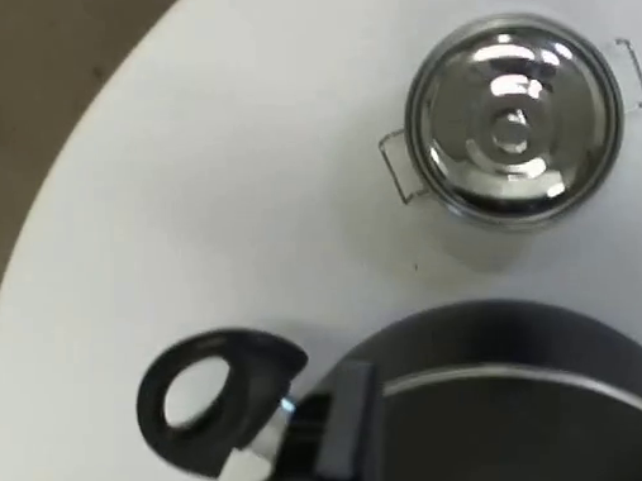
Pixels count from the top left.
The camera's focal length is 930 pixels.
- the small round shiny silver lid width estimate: 97 mm
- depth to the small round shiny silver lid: 411 mm
